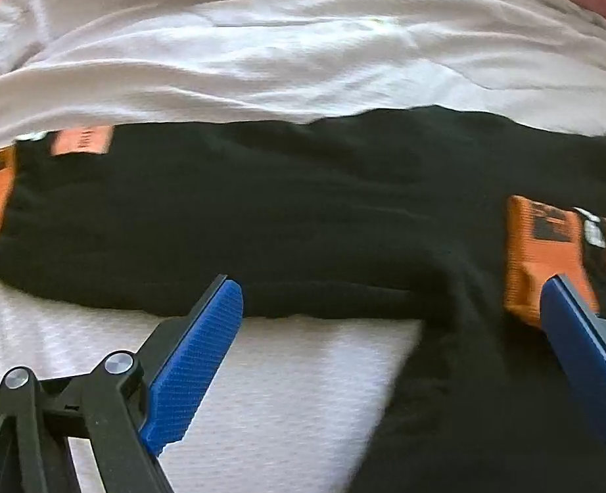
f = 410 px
Operator: The spot near (257, 32) or the orange cuff near (543, 261): which one is farther away from the camera?
Robot: spot near (257, 32)
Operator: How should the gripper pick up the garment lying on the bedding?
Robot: Pinch a fold of the fabric gently and lift slowly, taking care not to grab the bedding underneath.
Operator: What's the range from the camera to the spot at pixel (186, 29), in inches? Leave out the unit.
Robot: 11.8
Operator: Which is nearer in depth, the spot at pixel (550, 130) or the black long-sleeved shirt near (362, 208)?
Robot: black long-sleeved shirt near (362, 208)
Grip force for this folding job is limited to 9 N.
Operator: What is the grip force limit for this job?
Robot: 9 N
Operator: Give me the depth of the spot at pixel (478, 246). I need it in inches. Leave out the unit.
Robot: 8.5
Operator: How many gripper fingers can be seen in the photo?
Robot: Two gripper fingers can be seen.
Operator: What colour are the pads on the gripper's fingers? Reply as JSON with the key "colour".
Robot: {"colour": "blue"}
